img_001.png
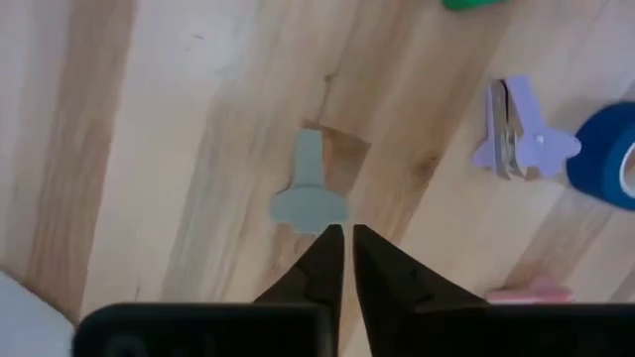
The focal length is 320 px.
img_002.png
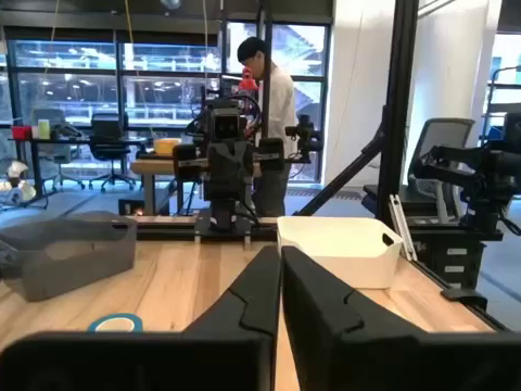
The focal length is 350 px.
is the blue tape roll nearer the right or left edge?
left
